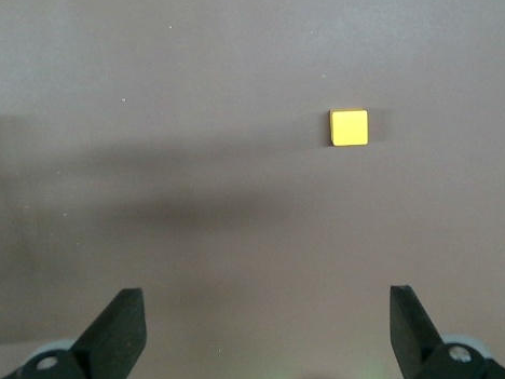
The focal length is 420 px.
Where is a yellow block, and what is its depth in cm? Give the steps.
Pixel: (349, 123)
Opposite edges: (330, 127), (367, 127)
Span in the image = 367 - 330 = 37 px
Actual span ≈ 5.3 cm
Depth = focal length × actual span / span in the image = 420 × 5.3 / 37 = 60.2 cm
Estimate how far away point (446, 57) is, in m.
0.634
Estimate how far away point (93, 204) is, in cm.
68.4
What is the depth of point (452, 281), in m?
0.693
